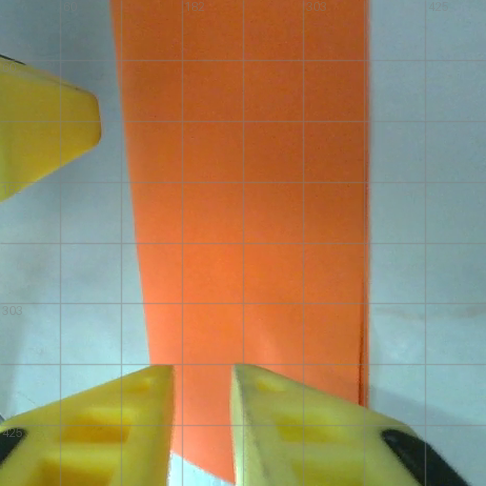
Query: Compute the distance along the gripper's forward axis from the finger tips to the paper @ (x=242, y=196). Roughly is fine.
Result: approximately 7 cm
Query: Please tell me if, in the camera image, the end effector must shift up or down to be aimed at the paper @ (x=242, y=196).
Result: up
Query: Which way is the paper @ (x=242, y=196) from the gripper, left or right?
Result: right
